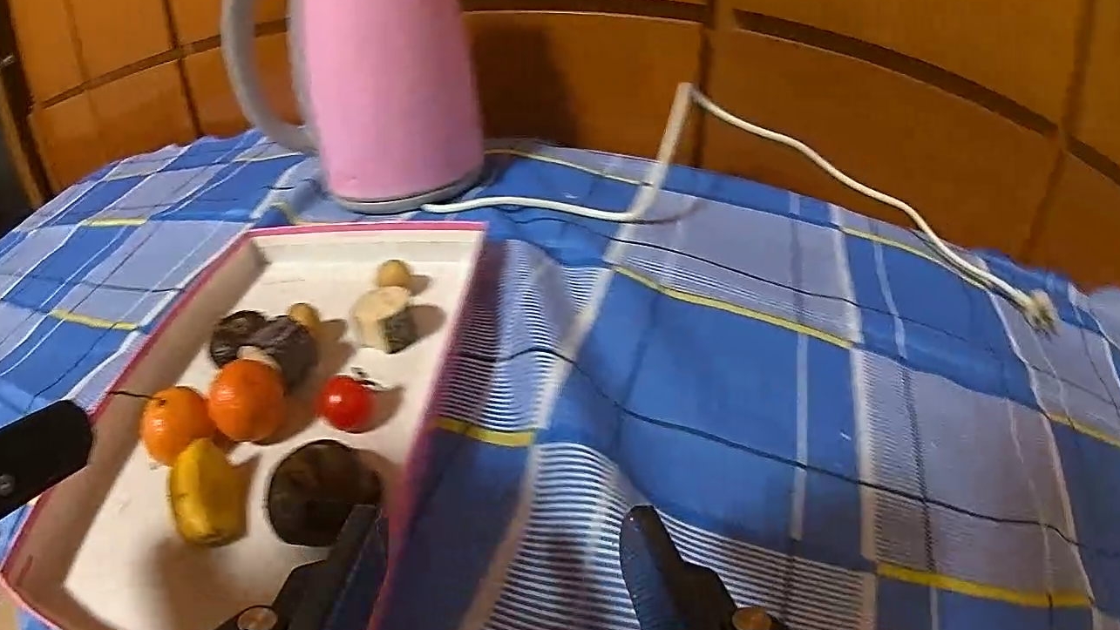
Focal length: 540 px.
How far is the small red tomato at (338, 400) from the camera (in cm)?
24.7
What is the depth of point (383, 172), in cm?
38.7
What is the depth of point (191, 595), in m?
0.183
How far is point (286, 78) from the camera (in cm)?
59.3
